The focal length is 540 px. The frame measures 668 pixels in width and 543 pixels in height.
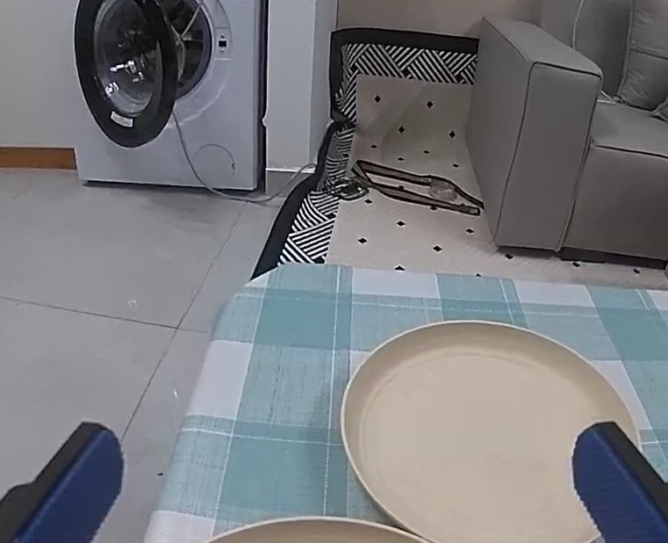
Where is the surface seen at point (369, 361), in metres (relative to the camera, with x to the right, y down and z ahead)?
(0.024, 0.060, 0.357)

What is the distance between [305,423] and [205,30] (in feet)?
4.14

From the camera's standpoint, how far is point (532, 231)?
1330 mm

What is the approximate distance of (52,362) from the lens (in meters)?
0.98

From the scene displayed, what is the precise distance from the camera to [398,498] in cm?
29.0

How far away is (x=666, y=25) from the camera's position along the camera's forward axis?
1339 millimetres

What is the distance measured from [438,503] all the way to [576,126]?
1.10 m

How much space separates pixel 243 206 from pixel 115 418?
802mm

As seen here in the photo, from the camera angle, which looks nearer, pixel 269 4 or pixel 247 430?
pixel 247 430

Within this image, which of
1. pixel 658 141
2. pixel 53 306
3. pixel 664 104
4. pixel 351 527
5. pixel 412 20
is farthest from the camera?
pixel 412 20

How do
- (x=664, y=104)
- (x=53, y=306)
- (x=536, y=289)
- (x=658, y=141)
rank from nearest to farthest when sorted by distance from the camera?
1. (x=536, y=289)
2. (x=53, y=306)
3. (x=658, y=141)
4. (x=664, y=104)

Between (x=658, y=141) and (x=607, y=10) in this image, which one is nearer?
(x=658, y=141)

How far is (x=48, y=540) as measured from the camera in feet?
0.24

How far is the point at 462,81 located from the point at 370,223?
0.77 metres

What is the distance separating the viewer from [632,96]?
149.3 cm

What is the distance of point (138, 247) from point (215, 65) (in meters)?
0.53

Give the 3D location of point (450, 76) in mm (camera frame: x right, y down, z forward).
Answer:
(423, -710, 1845)

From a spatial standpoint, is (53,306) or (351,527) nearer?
(351,527)

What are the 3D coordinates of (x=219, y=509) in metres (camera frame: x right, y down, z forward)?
(-0.067, 0.136, 0.284)

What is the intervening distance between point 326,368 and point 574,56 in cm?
118.5

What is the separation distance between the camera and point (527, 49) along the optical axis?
119.4cm

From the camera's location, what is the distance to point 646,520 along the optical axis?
0.07 m

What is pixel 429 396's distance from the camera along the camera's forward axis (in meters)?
0.36
